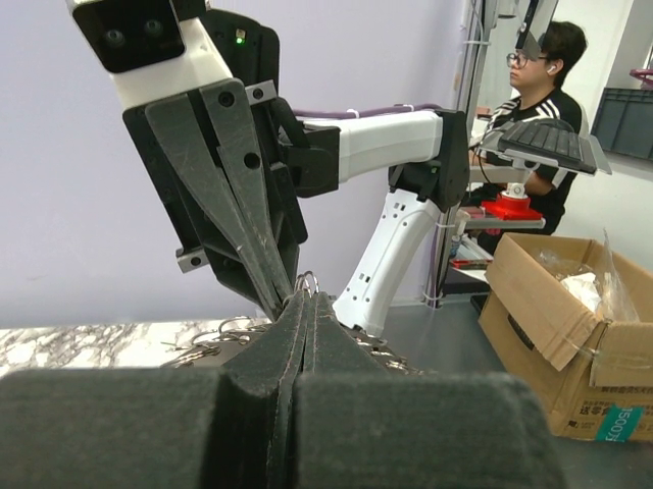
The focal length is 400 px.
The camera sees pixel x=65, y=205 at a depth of 68.9 centimetres.
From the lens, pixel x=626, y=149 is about 216.8 centimetres away.
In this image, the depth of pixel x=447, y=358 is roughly 71.0 centimetres.
